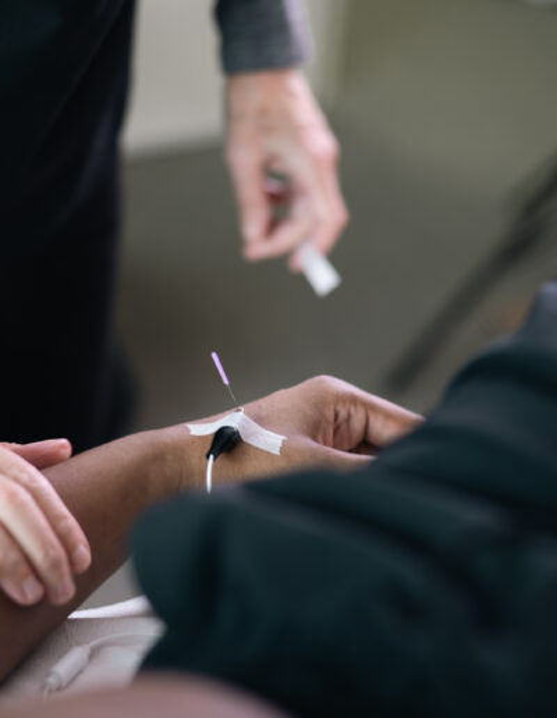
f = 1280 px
Set the gripper width for the white object in hand @ (318,269): how wide is it? Tell me briefly.
The physical width of the white object in hand @ (318,269) comes out to 17 mm.

Do you know how wide the white medical tape @ (244,432) is? Tell me briefly.
The breadth of the white medical tape @ (244,432) is about 12 mm.

